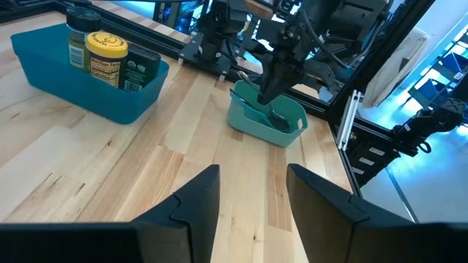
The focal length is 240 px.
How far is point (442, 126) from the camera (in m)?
0.60
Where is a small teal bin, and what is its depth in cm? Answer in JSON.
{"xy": [41, 44], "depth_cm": 35.0}
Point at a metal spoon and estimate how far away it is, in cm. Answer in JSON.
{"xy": [278, 121], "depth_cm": 51.6}
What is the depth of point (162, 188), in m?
0.31
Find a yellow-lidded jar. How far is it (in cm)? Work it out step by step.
Pixel: (107, 47)
Opposite edges: (99, 78), (110, 33)
Apparent span = √((110 - 99)² + (78 - 33)²) = 46 px
Actual span ≈ 6.2 cm
Depth = focal length · actual span / apparent span = 240 · 6.2 / 46 = 32.3 cm
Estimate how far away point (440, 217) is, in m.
1.99
